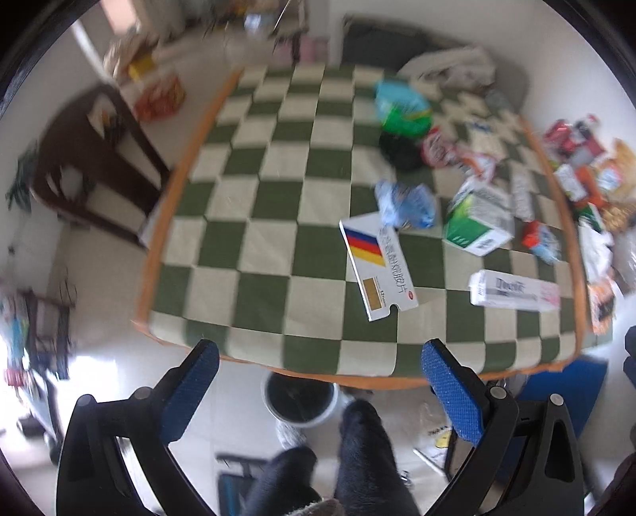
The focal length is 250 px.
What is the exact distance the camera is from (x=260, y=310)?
33.2 centimetres

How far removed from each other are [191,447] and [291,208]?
149.6cm

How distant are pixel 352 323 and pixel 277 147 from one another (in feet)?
1.01

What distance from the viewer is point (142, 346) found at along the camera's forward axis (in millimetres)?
1130

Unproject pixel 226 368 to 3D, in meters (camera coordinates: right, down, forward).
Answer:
(-0.453, 0.483, 1.058)

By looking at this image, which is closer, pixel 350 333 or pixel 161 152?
pixel 350 333

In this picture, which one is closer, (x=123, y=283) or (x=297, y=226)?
(x=297, y=226)

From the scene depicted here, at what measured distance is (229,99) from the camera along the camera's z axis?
1.349ft

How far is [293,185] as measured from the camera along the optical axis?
35.8 cm

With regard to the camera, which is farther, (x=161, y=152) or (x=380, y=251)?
(x=161, y=152)

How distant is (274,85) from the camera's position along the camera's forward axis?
16.19 inches

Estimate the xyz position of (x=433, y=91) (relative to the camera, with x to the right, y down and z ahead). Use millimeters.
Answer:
(268, -423, 416)

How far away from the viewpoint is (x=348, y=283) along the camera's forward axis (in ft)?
1.07

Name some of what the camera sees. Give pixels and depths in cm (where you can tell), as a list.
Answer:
- green-and-white carton (476, 224)
- crumpled blue wrapper (405, 205): 31.4 cm
- green-and-cream checkered table (278, 254): 34.3 cm
- dark wooden chair (91, 167)
- small bin (298, 401)
- black-red-yellow flag (365, 247): 33.1 cm

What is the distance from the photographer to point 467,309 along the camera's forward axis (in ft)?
0.99

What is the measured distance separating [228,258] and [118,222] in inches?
65.40

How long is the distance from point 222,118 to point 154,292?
1.194ft

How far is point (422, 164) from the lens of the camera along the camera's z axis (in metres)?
0.35
